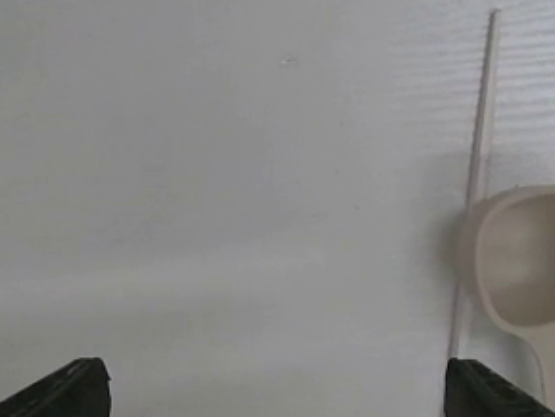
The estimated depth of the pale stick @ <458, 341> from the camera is 0.26m.
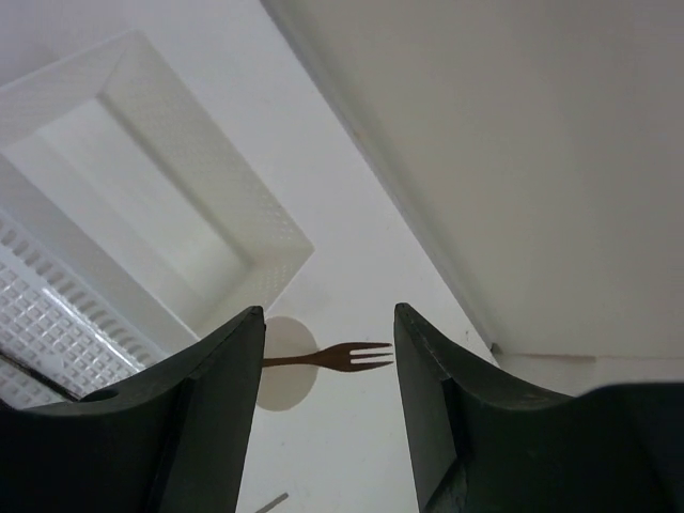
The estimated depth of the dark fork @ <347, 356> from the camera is 0.34m.
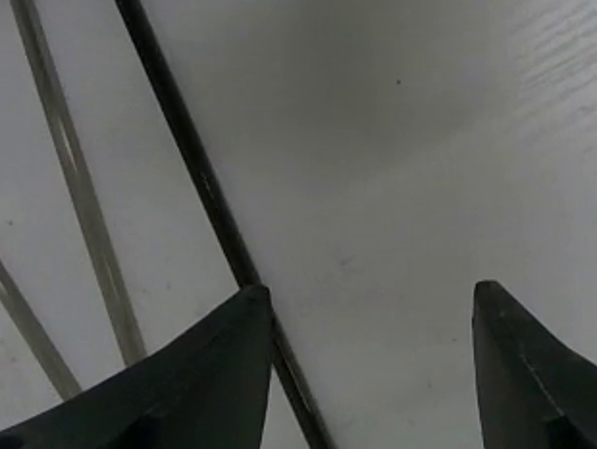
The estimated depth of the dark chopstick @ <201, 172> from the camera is 0.19m.
